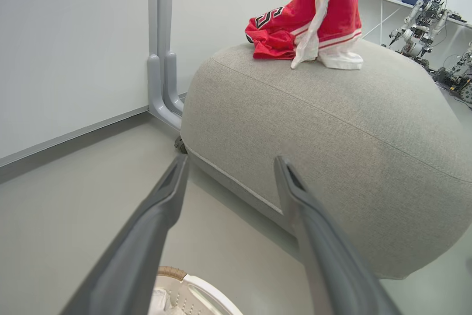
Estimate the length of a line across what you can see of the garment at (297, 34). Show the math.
Actual span ≈ 21.3 cm
Opposite edges: (246, 34), (360, 34)
Span in the image = 360 - 246 = 114 px
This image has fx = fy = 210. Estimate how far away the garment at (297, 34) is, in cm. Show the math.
Depth = focal length × actual span / span in the image = 210 × 21.3 / 114 = 39.2 cm
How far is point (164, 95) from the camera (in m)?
0.727
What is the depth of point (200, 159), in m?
0.509
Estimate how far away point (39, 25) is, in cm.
37.4
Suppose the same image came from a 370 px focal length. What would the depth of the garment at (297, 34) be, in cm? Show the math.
Depth = focal length × actual span / span in the image = 370 × 21.3 / 114 = 69.1 cm
